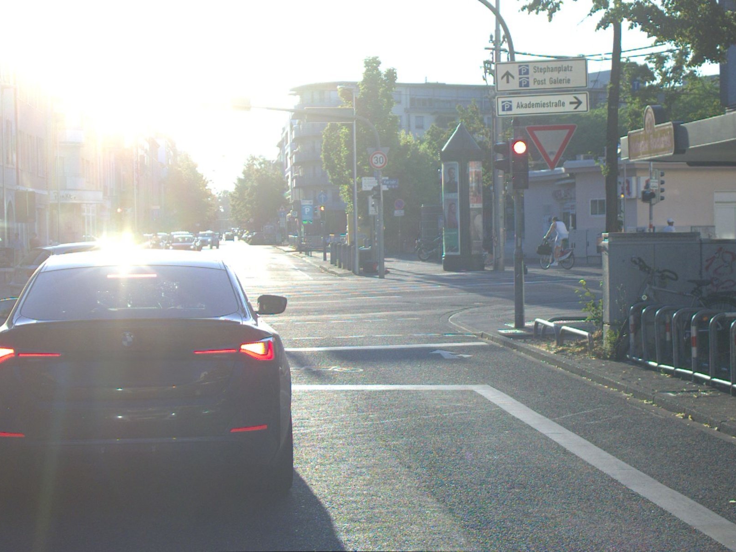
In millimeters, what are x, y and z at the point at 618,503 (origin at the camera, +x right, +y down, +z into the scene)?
(1448, 1307, 9165)

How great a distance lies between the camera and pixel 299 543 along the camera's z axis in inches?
312

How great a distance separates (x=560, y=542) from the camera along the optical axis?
26.1 feet

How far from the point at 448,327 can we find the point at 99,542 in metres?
18.9

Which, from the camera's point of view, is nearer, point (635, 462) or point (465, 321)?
point (635, 462)

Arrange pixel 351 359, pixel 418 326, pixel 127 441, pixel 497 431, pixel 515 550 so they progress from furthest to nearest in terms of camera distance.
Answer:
pixel 418 326
pixel 351 359
pixel 497 431
pixel 127 441
pixel 515 550

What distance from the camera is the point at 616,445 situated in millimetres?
11750

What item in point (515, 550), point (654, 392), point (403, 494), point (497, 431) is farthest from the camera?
point (654, 392)

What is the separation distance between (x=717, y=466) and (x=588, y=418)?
2.91 meters

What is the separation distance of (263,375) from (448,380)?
869cm

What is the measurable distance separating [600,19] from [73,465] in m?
13.5

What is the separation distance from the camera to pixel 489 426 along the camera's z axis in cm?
1282

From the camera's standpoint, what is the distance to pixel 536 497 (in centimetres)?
934

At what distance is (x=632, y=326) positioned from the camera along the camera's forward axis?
18.8 meters

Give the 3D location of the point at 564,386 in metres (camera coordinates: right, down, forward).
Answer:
(2.04, 1.14, 16.40)

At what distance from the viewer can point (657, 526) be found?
849 centimetres

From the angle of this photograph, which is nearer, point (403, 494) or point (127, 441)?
point (127, 441)

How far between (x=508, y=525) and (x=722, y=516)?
1238mm

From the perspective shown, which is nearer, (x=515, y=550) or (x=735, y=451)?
(x=515, y=550)

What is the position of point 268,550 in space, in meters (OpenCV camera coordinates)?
(-0.49, 1.33, 7.68)

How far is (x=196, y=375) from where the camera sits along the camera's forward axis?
333 inches

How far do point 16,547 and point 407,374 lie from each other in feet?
33.7

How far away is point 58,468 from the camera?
836 cm
